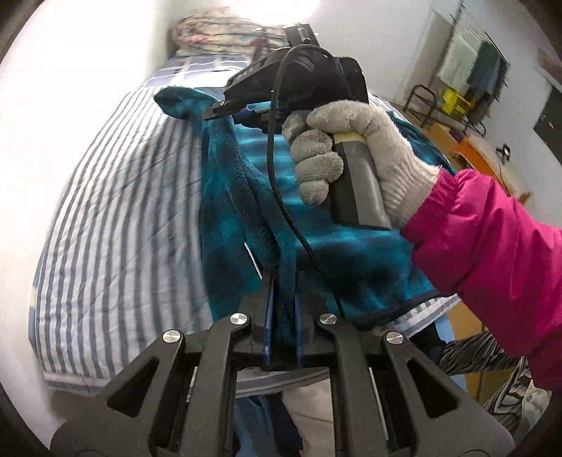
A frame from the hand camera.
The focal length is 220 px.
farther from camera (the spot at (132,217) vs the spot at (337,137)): The spot at (132,217).
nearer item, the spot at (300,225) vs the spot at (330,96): The spot at (330,96).
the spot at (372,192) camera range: 0.13 m.
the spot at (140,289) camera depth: 0.19 m.
